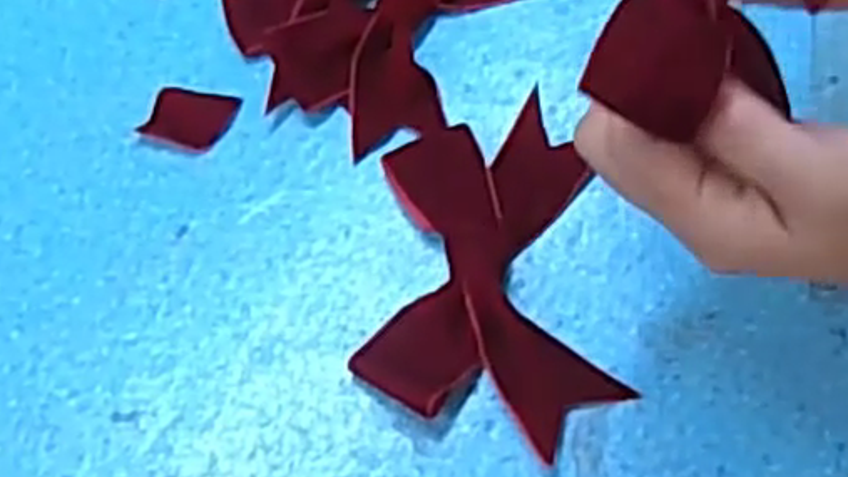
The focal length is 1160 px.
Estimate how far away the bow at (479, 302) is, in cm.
45.0
